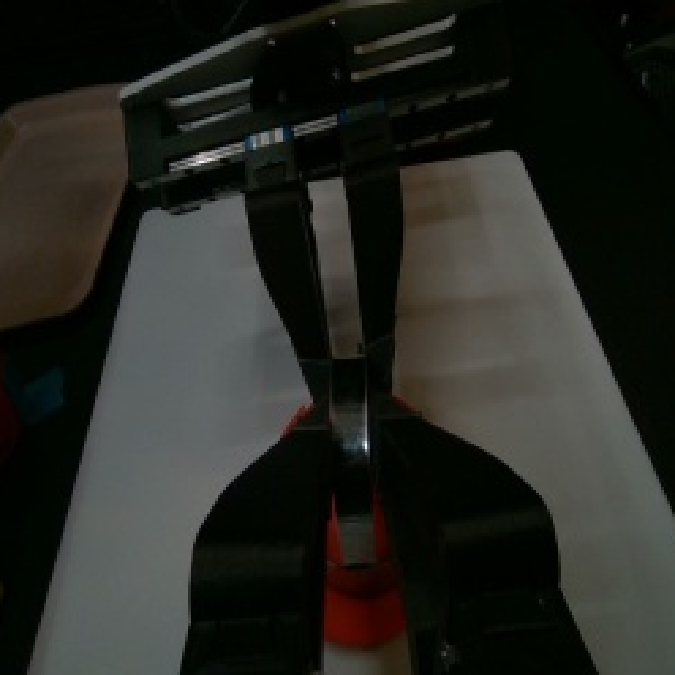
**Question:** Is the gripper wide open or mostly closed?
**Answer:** Mostly closed

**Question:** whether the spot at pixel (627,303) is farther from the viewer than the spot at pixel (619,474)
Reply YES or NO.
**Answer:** YES

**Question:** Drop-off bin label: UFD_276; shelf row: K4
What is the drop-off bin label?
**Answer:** UFD_276

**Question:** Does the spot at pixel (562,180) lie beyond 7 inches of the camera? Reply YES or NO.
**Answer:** YES

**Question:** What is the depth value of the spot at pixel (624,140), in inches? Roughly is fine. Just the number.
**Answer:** 11

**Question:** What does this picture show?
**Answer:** In a dim scene, two black gripper fingers reach over a white board with a shiny metal strip and a red-orange object between them, a dark slotted item at the far end and a brown tray to the left.

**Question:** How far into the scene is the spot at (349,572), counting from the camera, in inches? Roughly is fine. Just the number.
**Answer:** 6

